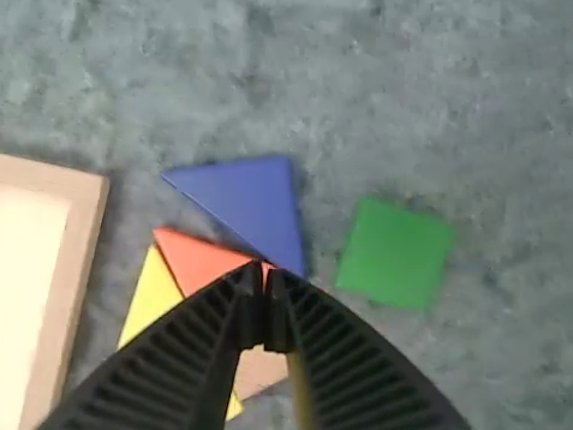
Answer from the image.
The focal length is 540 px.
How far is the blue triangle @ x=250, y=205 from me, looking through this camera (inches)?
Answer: 7.5 in
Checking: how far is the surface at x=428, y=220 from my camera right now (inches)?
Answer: 7.7 in
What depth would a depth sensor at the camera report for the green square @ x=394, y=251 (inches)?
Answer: 7.7 in
